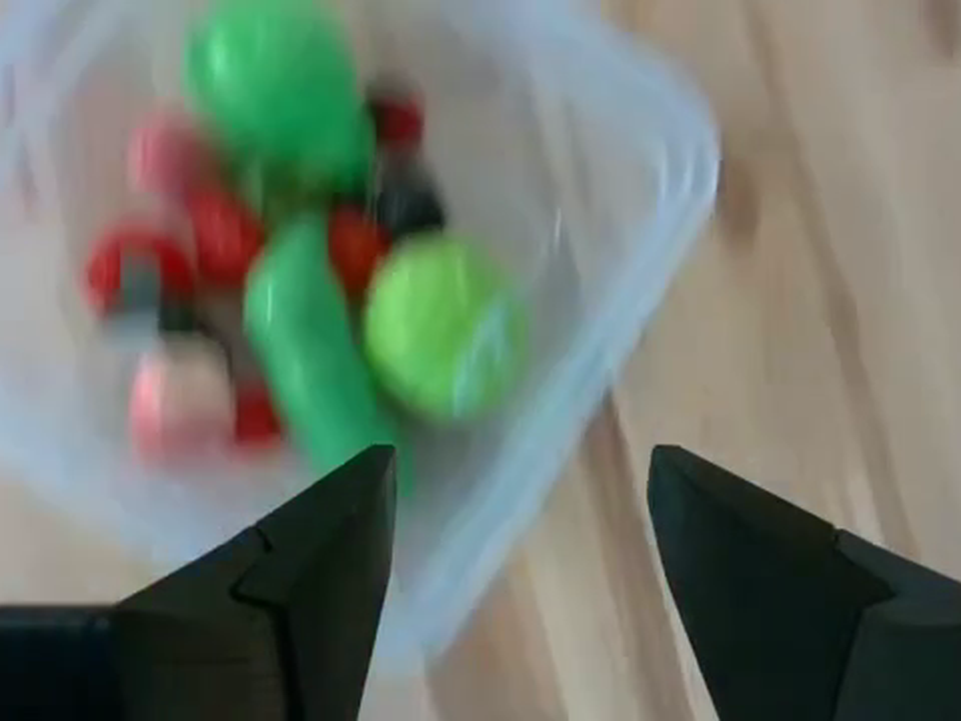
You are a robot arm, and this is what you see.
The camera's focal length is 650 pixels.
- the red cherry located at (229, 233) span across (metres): 0.023
